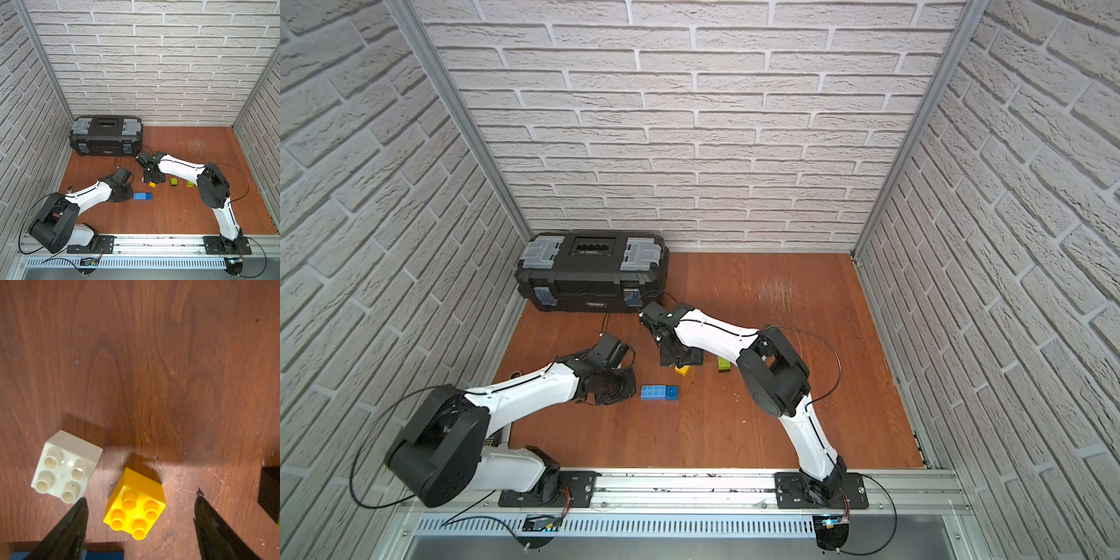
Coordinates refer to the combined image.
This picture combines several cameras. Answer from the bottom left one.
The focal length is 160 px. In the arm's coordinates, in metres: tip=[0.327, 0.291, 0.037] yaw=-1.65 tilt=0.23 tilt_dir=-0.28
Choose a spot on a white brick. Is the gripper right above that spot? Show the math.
White brick: pixel (66, 464)
Spot straight below the gripper: (146, 499)
Error right in the picture ≈ -0.048 m
Error up in the picture ≈ 0.024 m
Picture right, in the arm's axes = (cos(yaw), sin(yaw)) = (cos(-1.65), sin(-1.65)) = (-0.079, -0.997)
Picture up, in the arm's axes = (-sin(yaw), cos(yaw)) = (0.997, -0.079)
Move = error right · picture right + error up · picture up = -0.048 · (-0.079, -0.997) + 0.024 · (0.997, -0.079) = (0.028, 0.046) m
Goal = tip + move = (0.327, 0.291) + (0.028, 0.046) = (0.355, 0.337) m
Length of the move = √(0.028² + 0.046²) = 0.054 m
Lined up (within 0.02 m)? 0.054 ≥ 0.02, so no
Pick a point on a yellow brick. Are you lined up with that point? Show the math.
Yellow brick: pixel (137, 505)
Spot straight below the gripper: (146, 499)
Error right in the picture ≈ -0.006 m
Error up in the picture ≈ -0.004 m
Picture right, in the arm's axes = (cos(yaw), sin(yaw)) = (cos(-1.65), sin(-1.65)) = (-0.079, -0.997)
Picture up, in the arm's axes = (-sin(yaw), cos(yaw)) = (0.997, -0.079)
Move = error right · picture right + error up · picture up = -0.006 · (-0.079, -0.997) + (-0.004) · (0.997, -0.079) = (-0.004, 0.006) m
Goal = tip + move = (0.327, 0.291) + (-0.004, 0.006) = (0.323, 0.297) m
Length of the move = √((-0.004)² + 0.006²) = 0.007 m
Lined up (within 0.02 m)? 0.007 < 0.02, so yes
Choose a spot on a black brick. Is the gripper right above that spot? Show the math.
Black brick: pixel (277, 483)
Spot straight below the gripper: (146, 499)
Error right in the picture ≈ 0.090 m
Error up in the picture ≈ 0.007 m
Picture right, in the arm's axes = (cos(yaw), sin(yaw)) = (cos(-1.65), sin(-1.65)) = (-0.079, -0.997)
Picture up, in the arm's axes = (-sin(yaw), cos(yaw)) = (0.997, -0.079)
Move = error right · picture right + error up · picture up = 0.090 · (-0.079, -0.997) + 0.007 · (0.997, -0.079) = (0.000, -0.090) m
Goal = tip + move = (0.327, 0.291) + (0.000, -0.090) = (0.327, 0.201) m
Length of the move = √(0.000² + (-0.090)²) = 0.090 m
Lined up (within 0.02 m)? 0.090 ≥ 0.02, so no
